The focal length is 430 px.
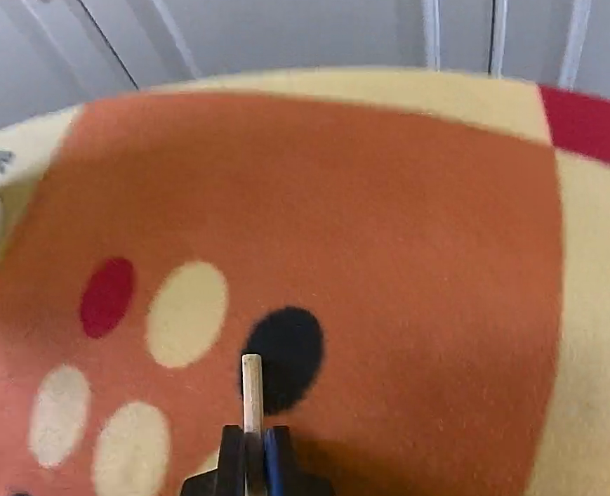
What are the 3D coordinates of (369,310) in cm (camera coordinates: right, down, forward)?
(2.1, 2.0, 14.0)

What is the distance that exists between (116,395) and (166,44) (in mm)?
457

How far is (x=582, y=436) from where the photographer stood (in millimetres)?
105

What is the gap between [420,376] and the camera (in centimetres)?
12.5

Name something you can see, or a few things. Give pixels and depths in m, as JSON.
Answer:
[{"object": "wooden chopstick", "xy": [252, 394], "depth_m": 0.124}]

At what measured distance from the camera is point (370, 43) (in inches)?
17.31

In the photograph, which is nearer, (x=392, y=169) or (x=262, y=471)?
(x=262, y=471)

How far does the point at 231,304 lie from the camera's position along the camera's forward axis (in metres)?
0.150

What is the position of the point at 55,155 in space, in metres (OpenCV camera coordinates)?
(-0.145, -0.062, 0.226)

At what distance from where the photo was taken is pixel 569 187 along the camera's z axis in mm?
150

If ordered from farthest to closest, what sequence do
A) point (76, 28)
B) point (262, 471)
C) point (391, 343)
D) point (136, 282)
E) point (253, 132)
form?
1. point (76, 28)
2. point (253, 132)
3. point (136, 282)
4. point (391, 343)
5. point (262, 471)

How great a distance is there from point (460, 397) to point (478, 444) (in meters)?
0.016

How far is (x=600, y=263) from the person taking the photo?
132 mm

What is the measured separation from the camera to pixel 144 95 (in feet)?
0.763

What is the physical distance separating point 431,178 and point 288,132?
66 mm

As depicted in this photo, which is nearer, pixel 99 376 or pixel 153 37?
pixel 99 376

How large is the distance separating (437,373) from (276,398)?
51 mm

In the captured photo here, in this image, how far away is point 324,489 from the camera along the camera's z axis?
0.274ft
